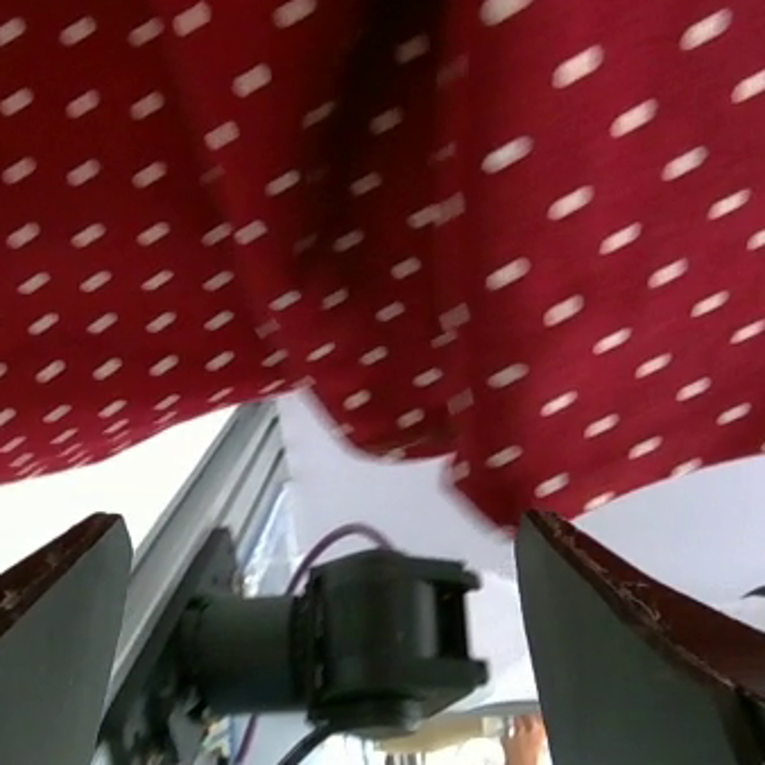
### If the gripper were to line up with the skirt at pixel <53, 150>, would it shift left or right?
Looks like left.

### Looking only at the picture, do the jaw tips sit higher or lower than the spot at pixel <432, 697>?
In the picture, the jaw tips appear higher than the spot at pixel <432, 697>.

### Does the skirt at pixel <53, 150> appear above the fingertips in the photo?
Yes.

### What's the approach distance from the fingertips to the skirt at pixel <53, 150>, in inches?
About 2in.

